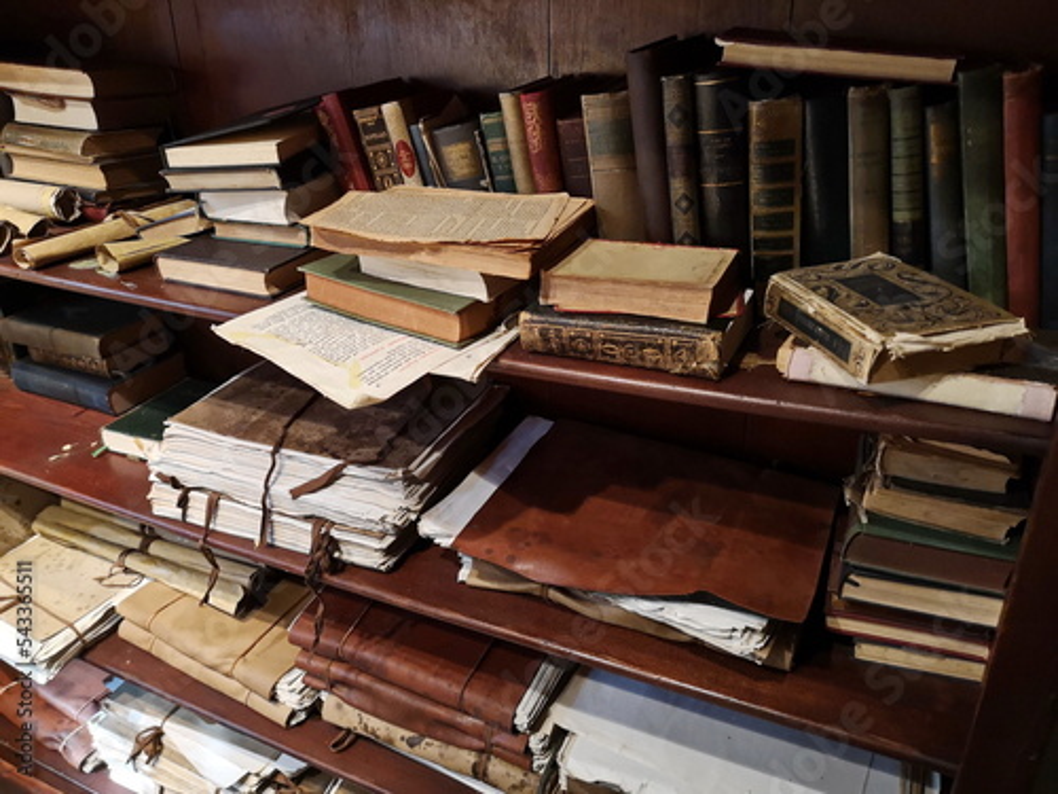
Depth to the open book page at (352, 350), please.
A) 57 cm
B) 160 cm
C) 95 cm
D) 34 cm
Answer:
C
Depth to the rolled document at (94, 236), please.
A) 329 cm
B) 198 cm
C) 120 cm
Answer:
C
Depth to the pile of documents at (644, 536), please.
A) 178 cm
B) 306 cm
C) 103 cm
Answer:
C
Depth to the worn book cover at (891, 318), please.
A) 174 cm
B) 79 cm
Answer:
B
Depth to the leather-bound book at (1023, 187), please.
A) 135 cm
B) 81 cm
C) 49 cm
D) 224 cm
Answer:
B
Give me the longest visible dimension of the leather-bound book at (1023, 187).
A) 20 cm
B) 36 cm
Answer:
A
